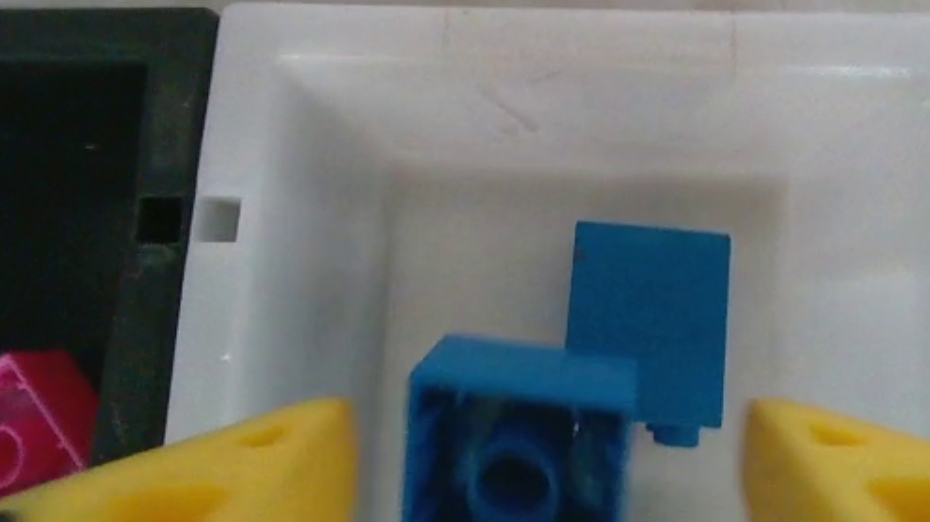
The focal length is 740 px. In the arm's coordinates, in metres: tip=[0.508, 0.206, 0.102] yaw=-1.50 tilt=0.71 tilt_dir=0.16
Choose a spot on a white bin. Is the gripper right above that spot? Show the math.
White bin: pixel (406, 160)
Going straight down, the gripper lands at: (552, 430)
Offset right in the image ~ -0.042 m
Offset up in the image ~ 0.058 m
Image right, in the arm's axes = (cos(yaw), sin(yaw)) = (cos(-1.50), sin(-1.50)) = (0.071, -0.997)
Image up, in the arm's axes = (-sin(yaw), cos(yaw)) = (0.997, 0.071)
Move = offset right * image right + offset up * image up = -0.042 * (0.071, -0.997) + 0.058 * (0.997, 0.071) = (0.055, 0.046) m
Goal = tip + move = (0.508, 0.206) + (0.055, 0.046) = (0.563, 0.252) m
Length of the move = sqrt(0.055**2 + 0.046**2) = 0.072 m
Lined up (within 0.02 m)? 0.072 >= 0.02, so no
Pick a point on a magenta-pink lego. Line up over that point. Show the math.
Magenta-pink lego: pixel (19, 423)
Going straight down, the gripper lands at: (552, 430)
Offset right in the image ~ -0.122 m
Offset up in the image ~ -0.004 m
Image right, in the arm's axes = (cos(yaw), sin(yaw)) = (cos(-1.50), sin(-1.50)) = (0.071, -0.997)
Image up, in the arm's axes = (-sin(yaw), cos(yaw)) = (0.997, 0.071)
Move = offset right * image right + offset up * image up = -0.122 * (0.071, -0.997) + (-0.004) * (0.997, 0.071) = (-0.013, 0.121) m
Goal = tip + move = (0.508, 0.206) + (-0.013, 0.121) = (0.495, 0.327) m
Length of the move = sqrt((-0.013)**2 + 0.121**2) = 0.122 m
Lined up already (within 0.02 m)? 0.122 >= 0.02, so no
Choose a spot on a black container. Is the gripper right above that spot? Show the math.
Black container: pixel (74, 107)
Going straight down, the gripper lands at: (552, 430)
Offset right in the image ~ -0.093 m
Offset up in the image ~ 0.056 m
Image right, in the arm's axes = (cos(yaw), sin(yaw)) = (cos(-1.50), sin(-1.50)) = (0.071, -0.997)
Image up, in the arm's axes = (-sin(yaw), cos(yaw)) = (0.997, 0.071)
Move = offset right * image right + offset up * image up = -0.093 * (0.071, -0.997) + 0.056 * (0.997, 0.071) = (0.049, 0.097) m
Goal = tip + move = (0.508, 0.206) + (0.049, 0.097) = (0.557, 0.303) m
Length of the move = sqrt(0.049**2 + 0.097**2) = 0.109 m
Lined up (within 0.02 m)? 0.109 >= 0.02, so no
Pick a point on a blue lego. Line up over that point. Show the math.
Blue lego: pixel (649, 299)
Going straight down, the gripper lands at: (552, 430)
Offset right in the image ~ 0.016 m
Offset up in the image ~ 0.020 m
Image right, in the arm's axes = (cos(yaw), sin(yaw)) = (cos(-1.50), sin(-1.50)) = (0.071, -0.997)
Image up, in the arm's axes = (-sin(yaw), cos(yaw)) = (0.997, 0.071)
Move = offset right * image right + offset up * image up = 0.016 * (0.071, -0.997) + 0.020 * (0.997, 0.071) = (0.021, -0.015) m
Goal = tip + move = (0.508, 0.206) + (0.021, -0.015) = (0.529, 0.191) m
Length of the move = sqrt(0.021**2 + (-0.015)**2) = 0.026 m
Lined up already (within 0.02 m)? 0.026 >= 0.02, so no
